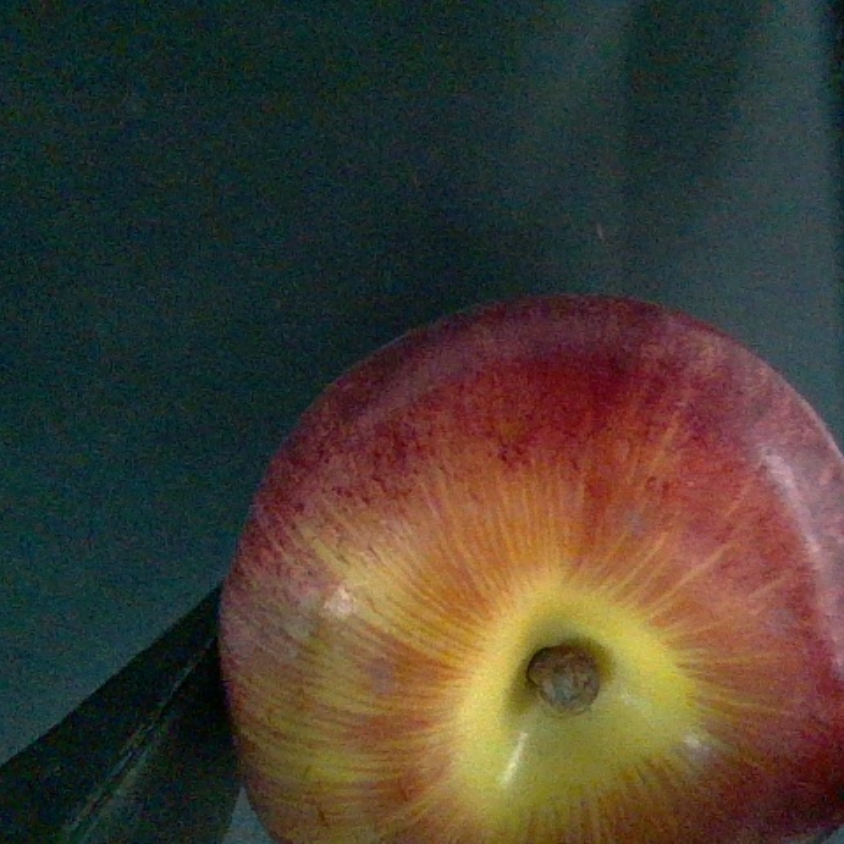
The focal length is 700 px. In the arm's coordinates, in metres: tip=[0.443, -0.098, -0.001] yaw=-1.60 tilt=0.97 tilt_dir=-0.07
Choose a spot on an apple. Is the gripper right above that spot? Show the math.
Apple: pixel (561, 582)
Going straight down, the gripper lands at: (533, 587)
Offset right in the image ≈ -0.003 m
Offset up in the image ≈ -0.008 m
Image right, in the arm's axes = (cos(yaw), sin(yaw)) = (cos(-1.60), sin(-1.60)) = (-0.029, -1.000)
Image up, in the arm's axes = (-sin(yaw), cos(yaw)) = (1.000, -0.029)
Move = offset right * image right + offset up * image up = -0.003 * (-0.029, -1.000) + (-0.008) * (1.000, -0.029) = (-0.008, 0.003) m
Goal = tip + move = (0.443, -0.098) + (-0.008, 0.003) = (0.435, -0.095) m
Length of the move = sqrt((-0.008)^2 + 0.003^2) = 0.009 m
Lined up (within 0.02 m)? 0.009 < 0.02, so yes
